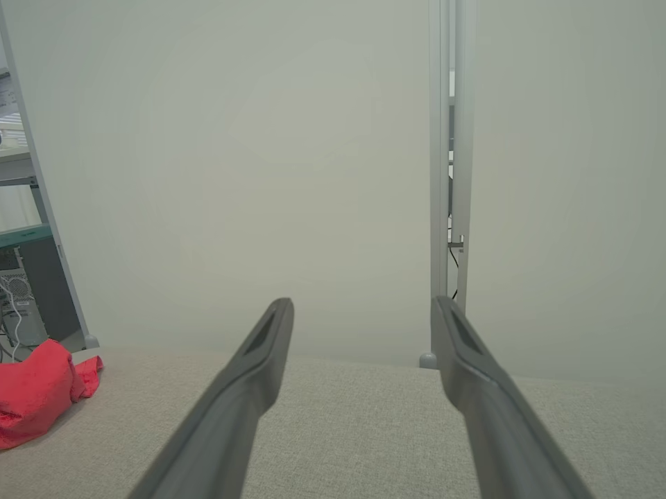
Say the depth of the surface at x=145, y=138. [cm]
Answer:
~80.1 centimetres
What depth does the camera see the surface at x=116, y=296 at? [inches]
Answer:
~36.7 inches
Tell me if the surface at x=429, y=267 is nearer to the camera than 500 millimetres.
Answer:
no
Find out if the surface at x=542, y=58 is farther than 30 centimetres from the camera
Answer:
yes
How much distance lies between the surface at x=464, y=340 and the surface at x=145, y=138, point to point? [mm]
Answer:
~884 millimetres
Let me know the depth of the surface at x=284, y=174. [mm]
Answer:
~727 millimetres
